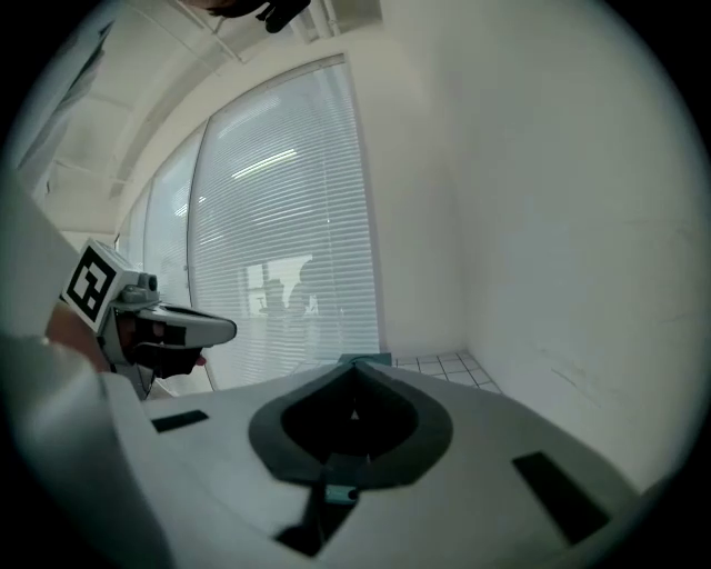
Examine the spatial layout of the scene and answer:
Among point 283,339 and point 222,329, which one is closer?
point 222,329

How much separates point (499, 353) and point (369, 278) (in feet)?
1.360

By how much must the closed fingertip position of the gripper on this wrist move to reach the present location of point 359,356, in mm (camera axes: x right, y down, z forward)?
(17, 150, 333)

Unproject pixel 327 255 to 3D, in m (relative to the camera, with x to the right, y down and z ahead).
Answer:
(-0.098, -0.094, 0.568)

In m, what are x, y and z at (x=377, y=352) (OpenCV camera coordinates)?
(0.073, 0.242, 0.547)

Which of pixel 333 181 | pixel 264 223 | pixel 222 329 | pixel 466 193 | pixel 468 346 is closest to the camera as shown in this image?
pixel 222 329

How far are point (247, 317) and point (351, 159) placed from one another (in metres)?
0.763

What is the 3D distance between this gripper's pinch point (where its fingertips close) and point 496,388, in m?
0.415

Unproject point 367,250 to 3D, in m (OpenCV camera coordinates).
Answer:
(0.037, -0.103, 0.540)

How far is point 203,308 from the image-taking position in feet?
2.339

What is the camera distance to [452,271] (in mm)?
473

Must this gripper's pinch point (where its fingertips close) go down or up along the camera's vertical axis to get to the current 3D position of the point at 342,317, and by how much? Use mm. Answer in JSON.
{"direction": "down", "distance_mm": 68}

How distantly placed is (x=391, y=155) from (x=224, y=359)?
3.892 feet

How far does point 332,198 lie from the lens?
0.552 metres

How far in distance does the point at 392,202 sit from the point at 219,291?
2.788 ft

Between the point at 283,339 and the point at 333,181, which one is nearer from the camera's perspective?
the point at 333,181

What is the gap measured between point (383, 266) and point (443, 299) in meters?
0.214

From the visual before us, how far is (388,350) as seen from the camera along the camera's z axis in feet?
1.724

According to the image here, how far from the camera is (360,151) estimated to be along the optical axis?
513 mm

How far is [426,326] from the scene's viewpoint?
1.631 ft

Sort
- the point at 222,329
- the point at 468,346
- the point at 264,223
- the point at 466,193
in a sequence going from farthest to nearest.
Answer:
the point at 264,223 > the point at 468,346 > the point at 466,193 > the point at 222,329

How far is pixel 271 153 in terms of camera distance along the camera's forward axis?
586 millimetres

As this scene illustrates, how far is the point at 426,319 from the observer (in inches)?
19.53

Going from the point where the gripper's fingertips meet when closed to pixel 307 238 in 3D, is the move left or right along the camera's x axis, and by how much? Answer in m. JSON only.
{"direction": "left", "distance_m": 0.167}

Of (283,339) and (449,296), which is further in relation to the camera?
(283,339)

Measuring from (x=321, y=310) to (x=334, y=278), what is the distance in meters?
0.125

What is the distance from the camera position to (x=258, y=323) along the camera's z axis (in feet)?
2.103
